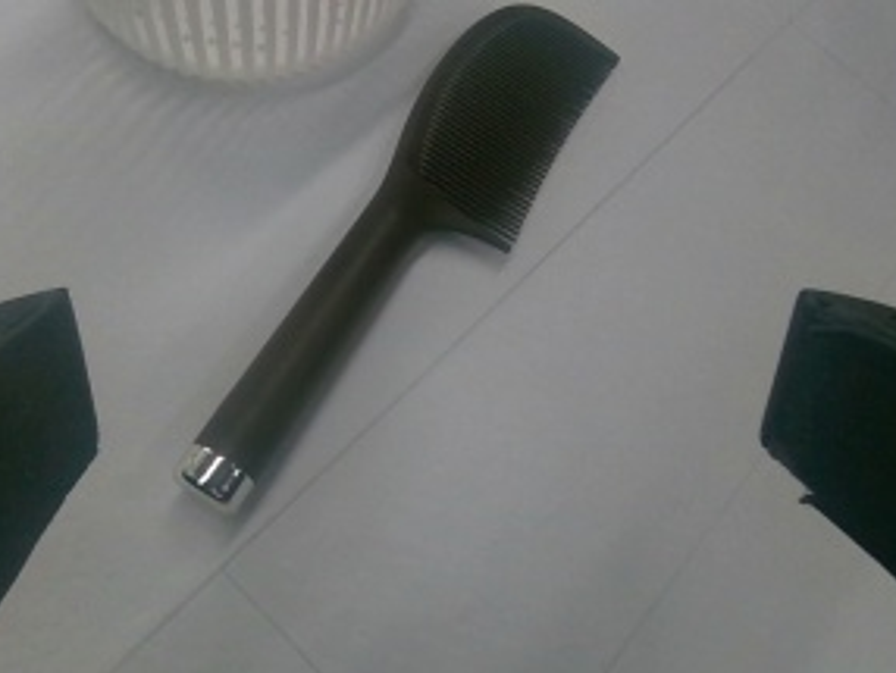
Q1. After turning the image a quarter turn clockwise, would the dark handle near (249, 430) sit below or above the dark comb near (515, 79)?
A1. above

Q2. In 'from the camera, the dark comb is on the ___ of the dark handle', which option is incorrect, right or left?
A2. left

